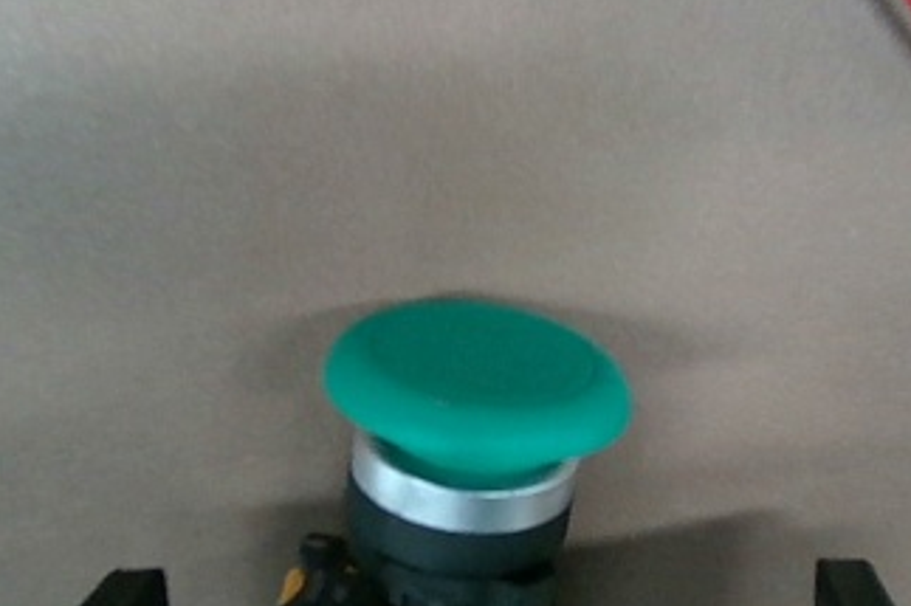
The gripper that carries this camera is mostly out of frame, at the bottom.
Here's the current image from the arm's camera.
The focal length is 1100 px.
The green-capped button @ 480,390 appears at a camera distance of 13.3 cm.
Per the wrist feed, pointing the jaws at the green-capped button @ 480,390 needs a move up.
